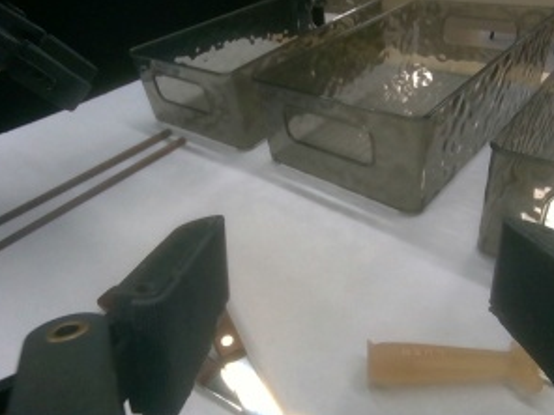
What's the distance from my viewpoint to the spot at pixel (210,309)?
8.8 centimetres
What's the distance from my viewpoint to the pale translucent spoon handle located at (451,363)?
18.3 centimetres
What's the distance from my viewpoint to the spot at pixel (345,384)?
19.7 centimetres
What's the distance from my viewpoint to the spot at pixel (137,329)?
6.7 centimetres
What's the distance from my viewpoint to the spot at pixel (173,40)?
46.5 centimetres
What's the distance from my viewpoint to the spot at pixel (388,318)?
22.0 centimetres
